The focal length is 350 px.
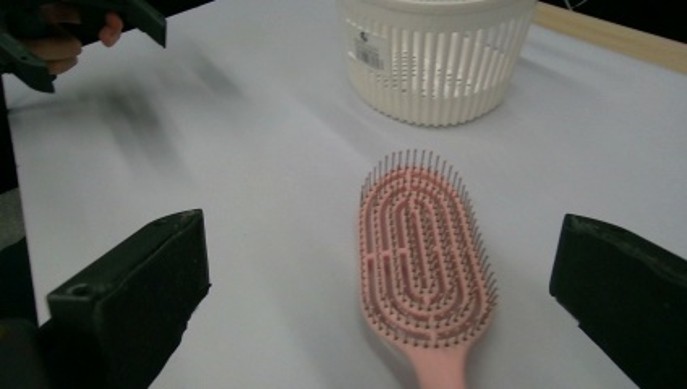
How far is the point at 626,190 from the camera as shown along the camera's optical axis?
0.763 feet

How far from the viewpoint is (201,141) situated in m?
0.32

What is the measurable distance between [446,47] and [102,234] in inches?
11.00

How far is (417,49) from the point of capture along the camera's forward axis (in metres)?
0.24

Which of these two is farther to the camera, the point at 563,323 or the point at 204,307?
the point at 204,307

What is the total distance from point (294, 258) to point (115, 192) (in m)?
0.17

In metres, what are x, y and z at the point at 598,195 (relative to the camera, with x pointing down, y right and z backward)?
(0.001, 0.170, -0.233)

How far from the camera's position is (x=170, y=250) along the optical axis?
0.233 ft

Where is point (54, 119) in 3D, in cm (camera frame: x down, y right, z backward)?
(-7.9, -30.3, -36.7)

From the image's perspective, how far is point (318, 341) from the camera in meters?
0.19

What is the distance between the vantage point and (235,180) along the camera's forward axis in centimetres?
28.1

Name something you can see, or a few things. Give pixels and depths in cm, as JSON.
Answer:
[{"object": "brush", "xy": [425, 250], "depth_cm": 20.6}]

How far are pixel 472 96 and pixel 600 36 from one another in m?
0.25

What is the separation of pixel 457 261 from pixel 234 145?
0.21 metres

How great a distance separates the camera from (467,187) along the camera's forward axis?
0.25 metres

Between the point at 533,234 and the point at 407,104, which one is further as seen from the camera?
the point at 407,104

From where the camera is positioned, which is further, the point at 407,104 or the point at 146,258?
the point at 407,104

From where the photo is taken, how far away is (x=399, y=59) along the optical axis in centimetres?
25.2
